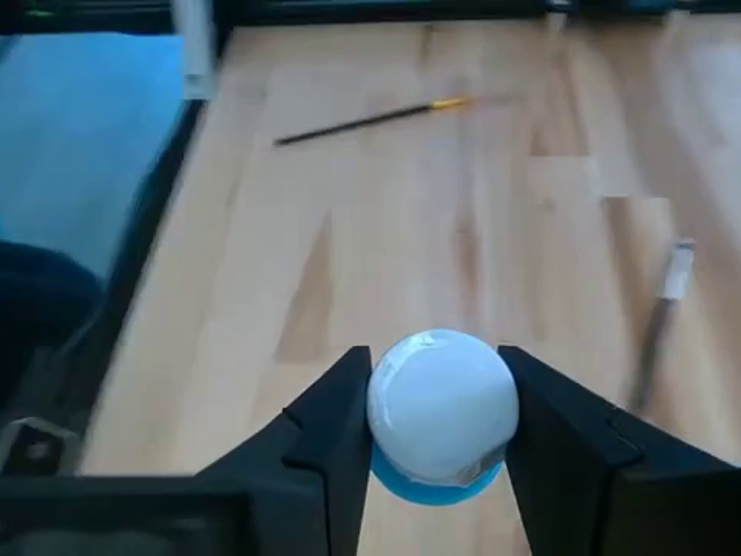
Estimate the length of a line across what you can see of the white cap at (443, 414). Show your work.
True size ~ 2.7 cm
Edge pixels: (443, 329), (443, 484)
Size in the image = 484 - 329 = 155 px
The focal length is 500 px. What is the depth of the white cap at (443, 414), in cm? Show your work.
Distance = focal length * true size / size in the image = 500 * 2.7 / 155 = 8.7 cm
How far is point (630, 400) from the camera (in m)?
0.278
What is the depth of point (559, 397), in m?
0.077
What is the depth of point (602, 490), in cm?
6.0
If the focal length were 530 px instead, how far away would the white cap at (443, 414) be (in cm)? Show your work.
Distance = focal length * true size / size in the image = 530 * 2.7 / 155 = 9.2 cm
